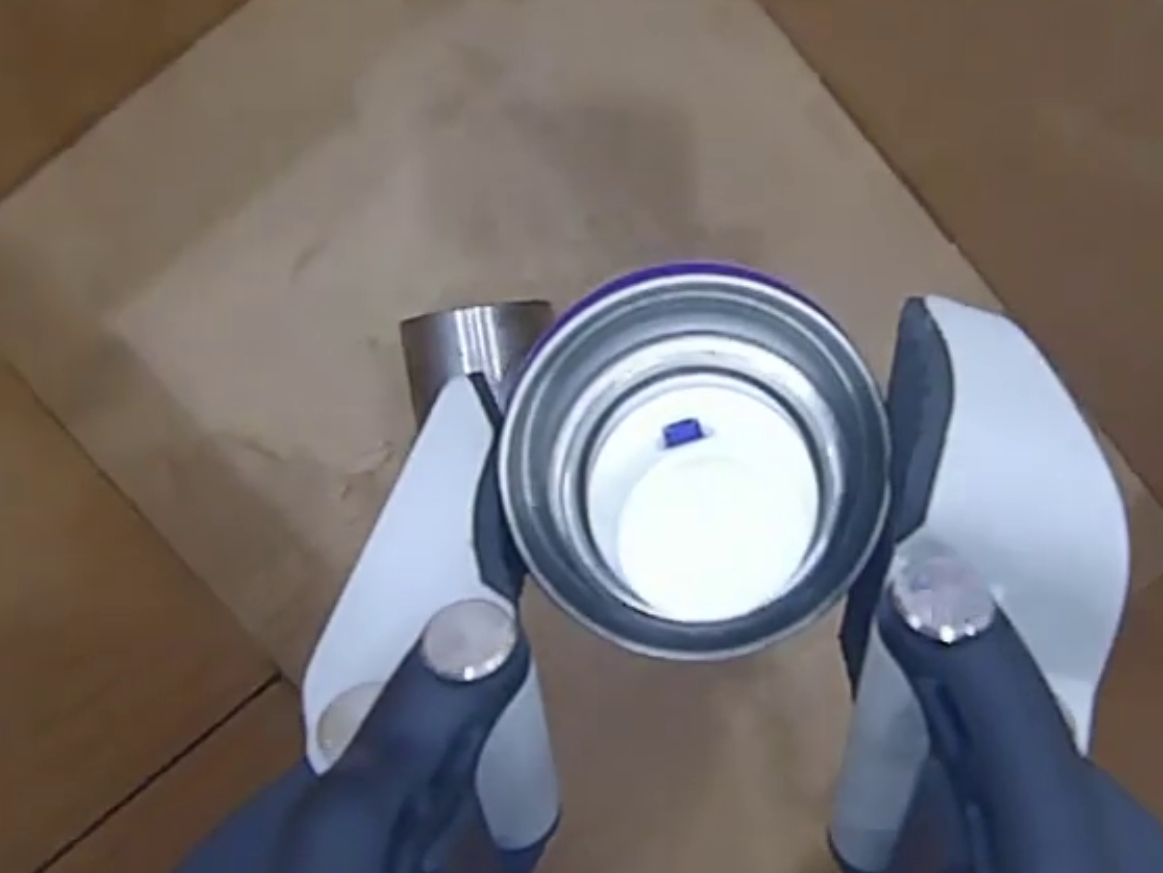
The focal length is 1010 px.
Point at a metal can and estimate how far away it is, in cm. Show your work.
Pixel: (695, 428)
Edge pixels: (693, 265), (693, 657)
Size in pixels = 657 − 265 = 392 px
Real size ≈ 4.0 cm
Distance = focal length × real size ÷ size in pixels = 1010 × 4.0 ÷ 392 = 10.3 cm
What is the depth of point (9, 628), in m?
0.196
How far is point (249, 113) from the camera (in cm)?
27.5
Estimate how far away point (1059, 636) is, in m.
0.089
